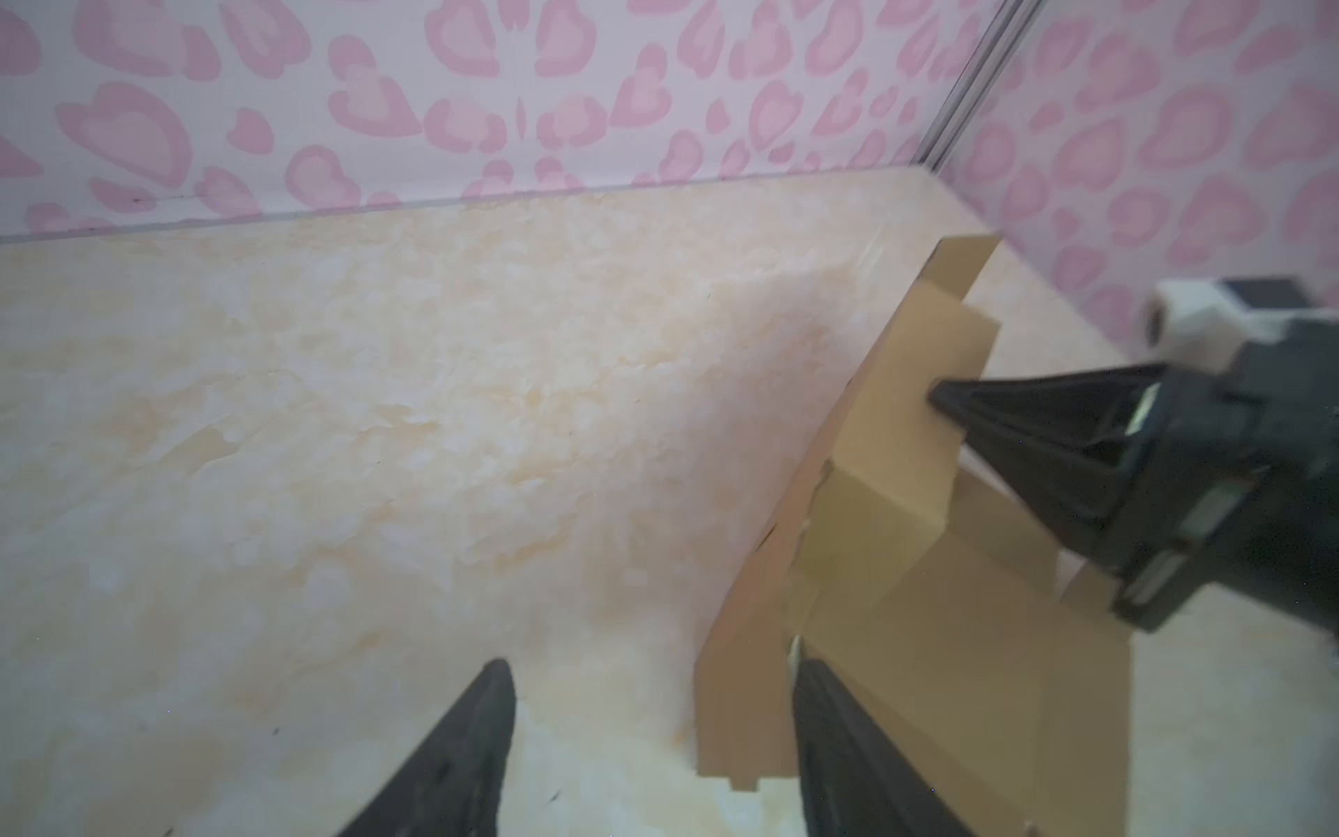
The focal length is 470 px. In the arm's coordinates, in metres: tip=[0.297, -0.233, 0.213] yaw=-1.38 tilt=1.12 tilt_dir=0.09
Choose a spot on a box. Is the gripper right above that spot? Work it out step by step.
Box: at (899, 565)
Where the gripper would land: (573, 756)
Offset right in the picture: about 0.131 m
Offset up in the picture: about 0.059 m
Picture right, in the arm's axes = (cos(yaw), sin(yaw)) = (cos(-1.38), sin(-1.38)) = (0.190, -0.982)
Picture up, in the arm's axes = (-sin(yaw), cos(yaw)) = (0.982, 0.190)
Move = offset right * picture right + offset up * picture up = 0.131 * (0.190, -0.982) + 0.059 * (0.982, 0.190) = (0.083, -0.117) m
Target = tip + move = (0.297, -0.233) + (0.083, -0.117) = (0.380, -0.350) m
Length of the move = sqrt(0.083^2 + (-0.117)^2) = 0.143 m
Lined up (within 0.02 m)? 0.143 >= 0.02, so no
